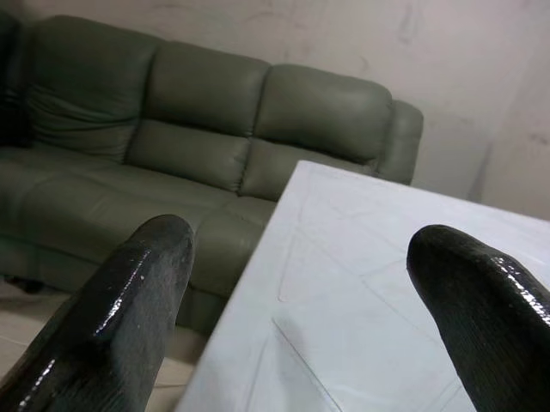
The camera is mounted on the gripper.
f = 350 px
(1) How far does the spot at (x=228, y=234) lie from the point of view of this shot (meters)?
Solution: 0.939
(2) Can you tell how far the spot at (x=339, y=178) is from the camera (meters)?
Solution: 0.700
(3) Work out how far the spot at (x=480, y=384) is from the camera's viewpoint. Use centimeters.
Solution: 7.1
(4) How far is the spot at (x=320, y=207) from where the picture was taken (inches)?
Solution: 20.1
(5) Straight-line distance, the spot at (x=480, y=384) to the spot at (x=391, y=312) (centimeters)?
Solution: 23.2
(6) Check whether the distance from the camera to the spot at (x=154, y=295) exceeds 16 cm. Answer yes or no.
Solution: no
